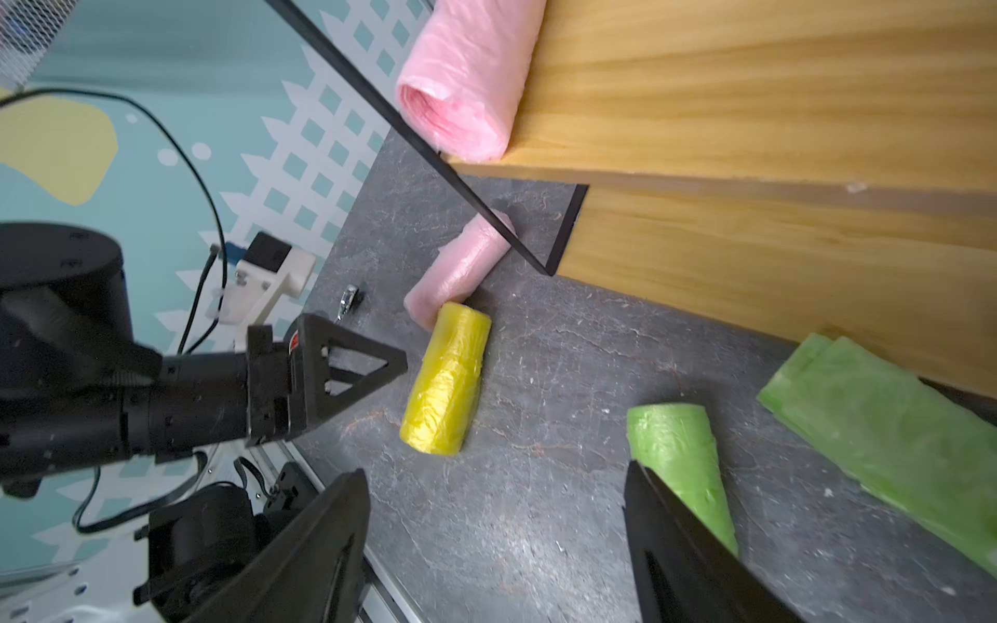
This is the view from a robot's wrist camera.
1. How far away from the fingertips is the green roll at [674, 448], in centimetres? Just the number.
17.1
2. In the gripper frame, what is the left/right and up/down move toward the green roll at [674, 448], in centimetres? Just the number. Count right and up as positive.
[11.3, -8.6]
